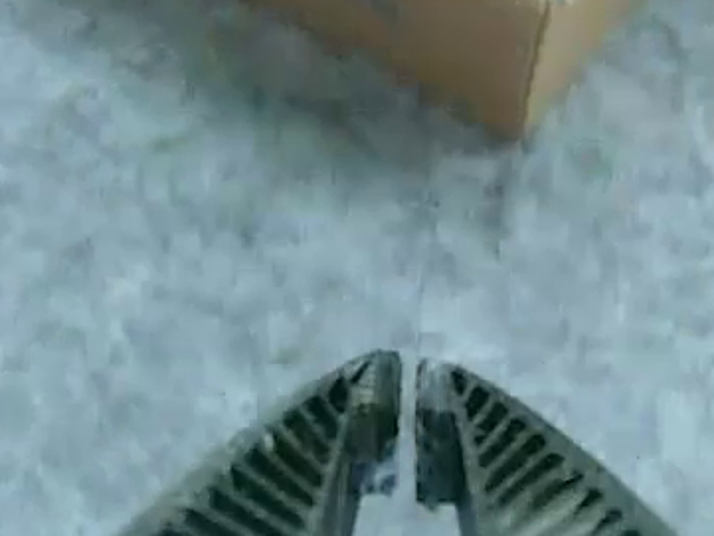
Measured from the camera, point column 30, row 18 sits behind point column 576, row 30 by two inches.
